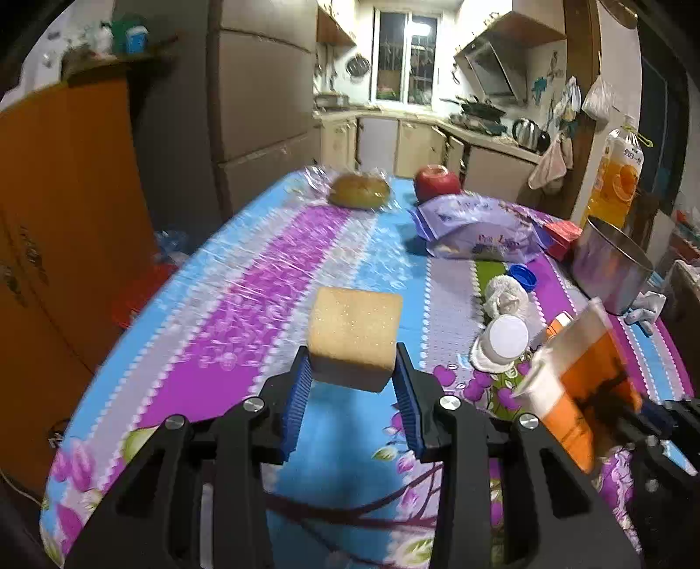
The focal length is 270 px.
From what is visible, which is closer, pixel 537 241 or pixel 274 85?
pixel 537 241

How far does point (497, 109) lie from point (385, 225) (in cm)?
201.2

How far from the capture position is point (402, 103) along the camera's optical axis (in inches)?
106.58

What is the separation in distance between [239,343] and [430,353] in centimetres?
15.6

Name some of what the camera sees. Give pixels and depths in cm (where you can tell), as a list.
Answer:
- yellow sponge block (355, 334): 11.3 cm
- steel pot (608, 272)
- purple snack bag (481, 237): 28.5 cm
- patterned tablecloth (245, 315): 22.7 cm
- apple (435, 180): 38.8 cm
- crumpled white tissue (503, 293): 21.3 cm

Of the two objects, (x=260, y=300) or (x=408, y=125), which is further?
(x=408, y=125)

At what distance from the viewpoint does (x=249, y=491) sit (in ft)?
0.144

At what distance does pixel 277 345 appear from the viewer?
204mm

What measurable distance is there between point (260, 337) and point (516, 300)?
221mm

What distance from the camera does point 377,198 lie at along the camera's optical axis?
0.394 m

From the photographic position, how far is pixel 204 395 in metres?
0.163

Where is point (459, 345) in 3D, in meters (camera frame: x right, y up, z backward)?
(0.091, -0.048, -0.212)

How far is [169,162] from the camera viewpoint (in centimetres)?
56.0

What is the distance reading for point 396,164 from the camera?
270.9cm

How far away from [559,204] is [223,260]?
155.0cm

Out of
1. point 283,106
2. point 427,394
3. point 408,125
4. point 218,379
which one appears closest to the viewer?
point 427,394

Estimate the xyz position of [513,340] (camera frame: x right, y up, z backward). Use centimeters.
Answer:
(13.3, -4.3, -19.0)

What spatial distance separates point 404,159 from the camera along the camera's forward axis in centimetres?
264.4
